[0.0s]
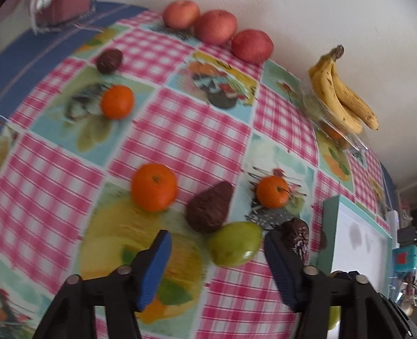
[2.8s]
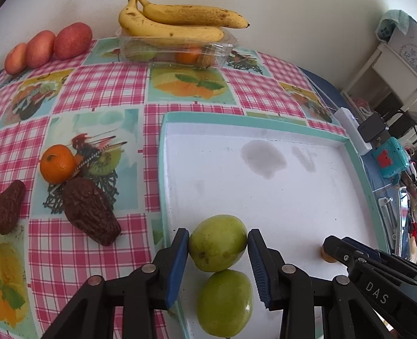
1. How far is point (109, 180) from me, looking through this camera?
Around 14.9 centimeters.
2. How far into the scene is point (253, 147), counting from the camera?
Around 20.6 centimeters.
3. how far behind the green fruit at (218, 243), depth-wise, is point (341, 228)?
About 8.1 centimeters further away.
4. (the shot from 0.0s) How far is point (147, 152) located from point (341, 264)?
About 30.5 centimeters.
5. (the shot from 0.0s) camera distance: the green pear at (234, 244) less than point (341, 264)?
yes
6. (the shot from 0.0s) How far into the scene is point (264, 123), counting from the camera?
Depth: 24.0 centimeters.
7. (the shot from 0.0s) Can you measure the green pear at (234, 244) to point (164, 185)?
It comes to 6.8 centimeters.
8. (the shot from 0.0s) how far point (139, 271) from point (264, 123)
Estimated: 22.9 centimeters.
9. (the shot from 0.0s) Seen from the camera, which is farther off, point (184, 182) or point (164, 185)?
Point (184, 182) lies farther out.
